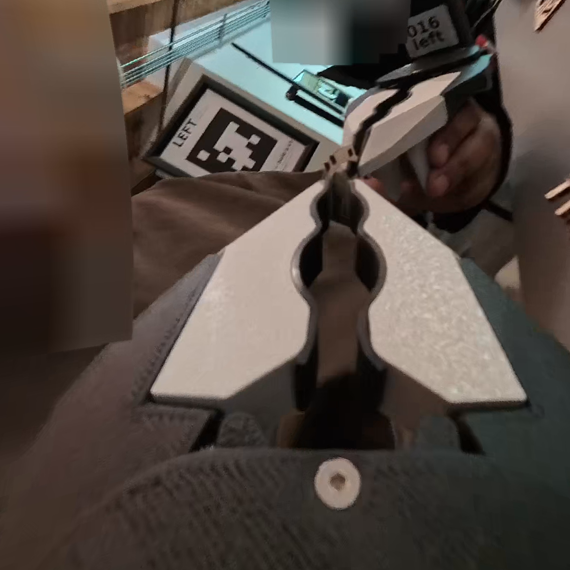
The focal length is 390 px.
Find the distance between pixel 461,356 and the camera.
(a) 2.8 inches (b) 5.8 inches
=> a
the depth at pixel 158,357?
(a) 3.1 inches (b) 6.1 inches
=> a
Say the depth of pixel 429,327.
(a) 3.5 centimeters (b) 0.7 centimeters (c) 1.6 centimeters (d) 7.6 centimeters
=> d
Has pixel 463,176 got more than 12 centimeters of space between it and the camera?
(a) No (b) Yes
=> b
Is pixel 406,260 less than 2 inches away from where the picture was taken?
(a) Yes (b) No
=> b
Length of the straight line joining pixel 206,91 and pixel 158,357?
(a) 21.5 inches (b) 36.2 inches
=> b
